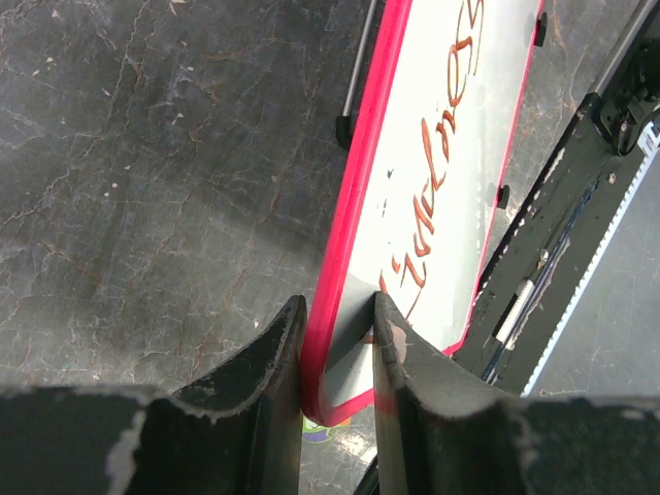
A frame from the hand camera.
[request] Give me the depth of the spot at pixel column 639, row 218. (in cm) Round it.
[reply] 51 cm
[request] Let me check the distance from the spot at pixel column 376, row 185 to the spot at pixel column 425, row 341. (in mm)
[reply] 45 mm
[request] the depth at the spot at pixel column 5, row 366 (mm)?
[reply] 264 mm
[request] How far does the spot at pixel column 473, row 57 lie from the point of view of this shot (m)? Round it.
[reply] 0.20 m
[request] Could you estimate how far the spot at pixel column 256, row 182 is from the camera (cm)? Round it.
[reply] 32 cm
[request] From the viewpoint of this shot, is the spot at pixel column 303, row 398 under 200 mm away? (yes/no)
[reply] yes
